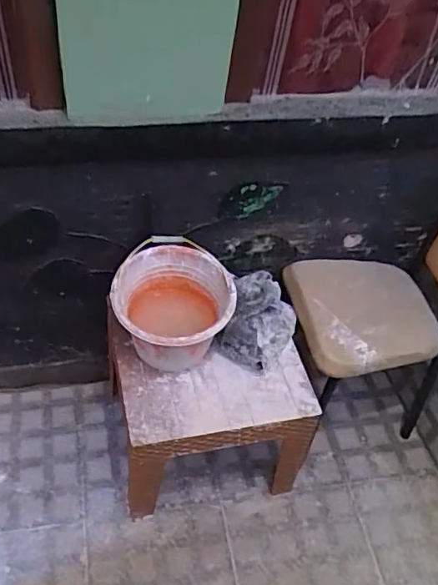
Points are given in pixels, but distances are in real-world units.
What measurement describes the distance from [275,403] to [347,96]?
0.66m

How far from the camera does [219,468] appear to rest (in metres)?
1.51

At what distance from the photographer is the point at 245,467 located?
1531mm

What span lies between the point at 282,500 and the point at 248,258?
27.15 inches

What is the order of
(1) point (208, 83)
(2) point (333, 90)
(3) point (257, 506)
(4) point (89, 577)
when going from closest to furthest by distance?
(1) point (208, 83)
(2) point (333, 90)
(4) point (89, 577)
(3) point (257, 506)

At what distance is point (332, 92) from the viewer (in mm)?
1127

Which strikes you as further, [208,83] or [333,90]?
[333,90]

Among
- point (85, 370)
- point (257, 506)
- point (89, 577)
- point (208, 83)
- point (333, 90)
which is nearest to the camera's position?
point (208, 83)

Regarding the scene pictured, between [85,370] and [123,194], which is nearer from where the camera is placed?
[123,194]

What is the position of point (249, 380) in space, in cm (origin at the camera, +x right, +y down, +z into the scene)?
(7.2, 21.5, 123.2)

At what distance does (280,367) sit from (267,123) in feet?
1.77

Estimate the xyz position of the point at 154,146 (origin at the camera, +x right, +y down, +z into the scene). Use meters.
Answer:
(-0.132, -0.288, 1.077)

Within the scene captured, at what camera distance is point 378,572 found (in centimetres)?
133.6

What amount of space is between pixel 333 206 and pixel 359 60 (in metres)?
0.33

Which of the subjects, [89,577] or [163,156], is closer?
[163,156]

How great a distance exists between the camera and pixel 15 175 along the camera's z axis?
1001mm

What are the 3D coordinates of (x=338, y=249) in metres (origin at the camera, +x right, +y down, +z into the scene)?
(0.313, -0.108, 1.425)

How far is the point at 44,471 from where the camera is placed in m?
1.43

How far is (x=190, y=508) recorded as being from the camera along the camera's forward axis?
4.590 feet

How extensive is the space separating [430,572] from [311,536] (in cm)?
32.0

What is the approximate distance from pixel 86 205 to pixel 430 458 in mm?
1227

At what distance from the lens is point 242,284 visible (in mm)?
1286

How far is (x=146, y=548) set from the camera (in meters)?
1.32
